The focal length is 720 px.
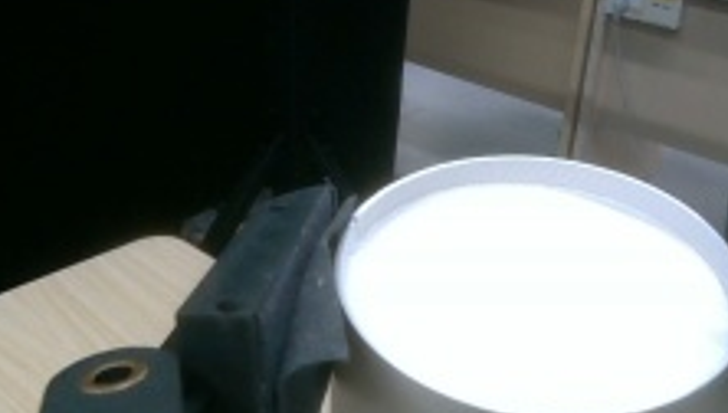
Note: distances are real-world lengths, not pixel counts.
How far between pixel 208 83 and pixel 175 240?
828mm

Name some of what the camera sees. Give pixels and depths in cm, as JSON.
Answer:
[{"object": "top cup", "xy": [532, 286], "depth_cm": 8.9}]

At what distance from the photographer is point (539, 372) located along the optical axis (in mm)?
76

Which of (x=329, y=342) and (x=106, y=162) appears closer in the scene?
(x=329, y=342)

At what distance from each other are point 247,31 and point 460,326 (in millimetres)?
1316

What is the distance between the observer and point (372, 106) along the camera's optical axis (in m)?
1.476

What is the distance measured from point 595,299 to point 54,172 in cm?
122.3

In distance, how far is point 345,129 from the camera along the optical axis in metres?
1.528

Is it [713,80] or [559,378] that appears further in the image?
[713,80]

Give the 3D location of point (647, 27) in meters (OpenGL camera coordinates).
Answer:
(0.650, 0.411, -1.553)

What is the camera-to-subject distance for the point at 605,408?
7.1 centimetres

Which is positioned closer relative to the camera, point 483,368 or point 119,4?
point 483,368

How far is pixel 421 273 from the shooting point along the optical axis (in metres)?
0.091

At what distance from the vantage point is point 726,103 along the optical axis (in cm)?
147.4

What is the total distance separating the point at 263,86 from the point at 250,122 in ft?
0.260

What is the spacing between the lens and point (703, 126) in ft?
5.026

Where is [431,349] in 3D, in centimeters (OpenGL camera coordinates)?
(0.8, -1.6, -7.9)

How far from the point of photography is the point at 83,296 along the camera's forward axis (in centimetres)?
49.4
